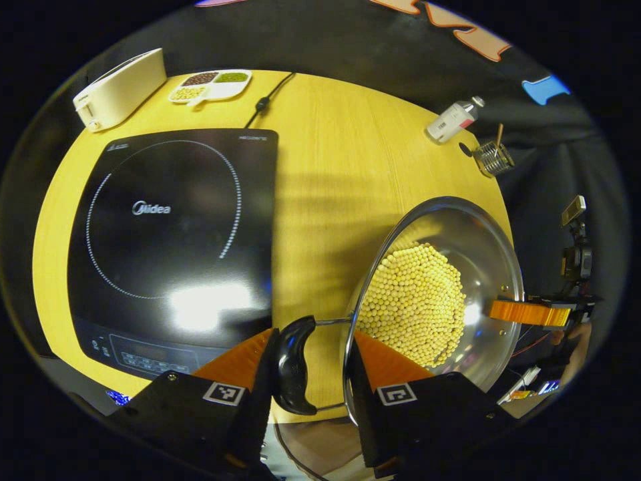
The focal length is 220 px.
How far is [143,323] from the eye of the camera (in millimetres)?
144

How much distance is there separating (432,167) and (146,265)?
0.505 metres

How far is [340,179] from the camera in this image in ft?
0.990

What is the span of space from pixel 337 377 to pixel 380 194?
30.2 centimetres

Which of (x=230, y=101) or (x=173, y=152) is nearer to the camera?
(x=173, y=152)

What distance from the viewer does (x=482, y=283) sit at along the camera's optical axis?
0.695 feet

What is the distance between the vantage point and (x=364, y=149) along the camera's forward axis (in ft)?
1.094

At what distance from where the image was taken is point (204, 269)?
178mm

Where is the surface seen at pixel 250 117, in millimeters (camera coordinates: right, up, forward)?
(-116, 237, 291)

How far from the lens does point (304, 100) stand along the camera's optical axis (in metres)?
0.333

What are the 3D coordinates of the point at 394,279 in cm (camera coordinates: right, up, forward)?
(7.4, -4.4, 20.0)

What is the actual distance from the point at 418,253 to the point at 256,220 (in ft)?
0.570

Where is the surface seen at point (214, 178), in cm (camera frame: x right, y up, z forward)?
(-11.5, 7.7, 20.4)

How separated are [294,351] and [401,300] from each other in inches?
5.06

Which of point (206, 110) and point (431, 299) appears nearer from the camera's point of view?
point (431, 299)

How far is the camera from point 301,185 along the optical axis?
0.282 metres

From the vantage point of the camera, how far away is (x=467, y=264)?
216mm

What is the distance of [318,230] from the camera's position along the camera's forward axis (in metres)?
0.271

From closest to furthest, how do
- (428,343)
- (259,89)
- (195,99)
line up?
1. (428,343)
2. (195,99)
3. (259,89)

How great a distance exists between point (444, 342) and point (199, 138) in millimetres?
406

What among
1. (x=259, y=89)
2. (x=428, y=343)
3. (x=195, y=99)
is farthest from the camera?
(x=259, y=89)

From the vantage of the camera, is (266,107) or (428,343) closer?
(428,343)

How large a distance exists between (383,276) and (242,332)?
148mm
